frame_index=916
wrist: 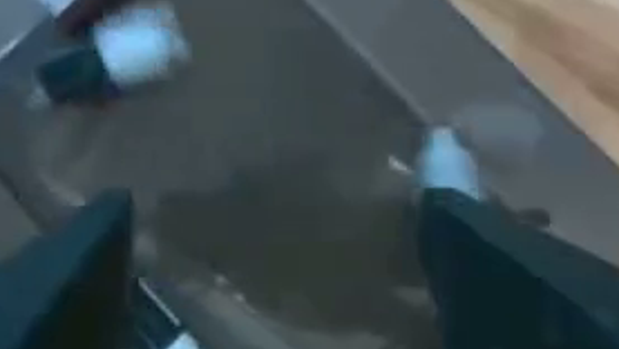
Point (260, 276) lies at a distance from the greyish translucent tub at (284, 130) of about 4.9 cm.
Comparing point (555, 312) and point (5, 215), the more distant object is point (5, 215).
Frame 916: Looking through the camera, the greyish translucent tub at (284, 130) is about 24.7 cm away.
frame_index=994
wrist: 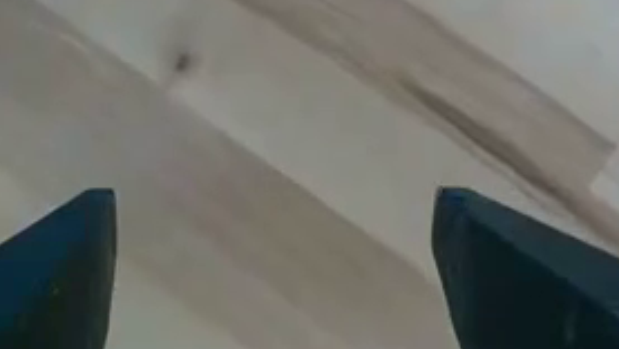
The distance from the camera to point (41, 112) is 19.6 cm.
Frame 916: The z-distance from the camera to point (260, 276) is 24.7 cm.
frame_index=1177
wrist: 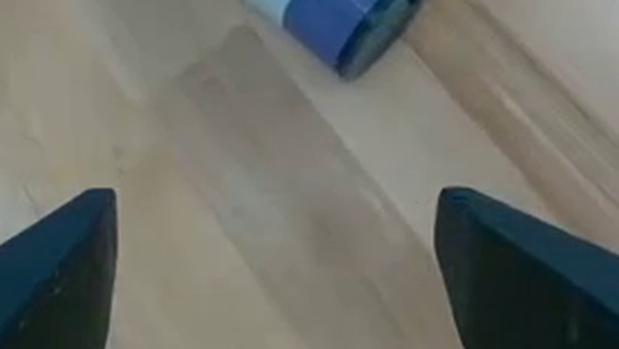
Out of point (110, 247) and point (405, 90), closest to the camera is point (110, 247).
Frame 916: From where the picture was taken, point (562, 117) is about 25.0 cm away.
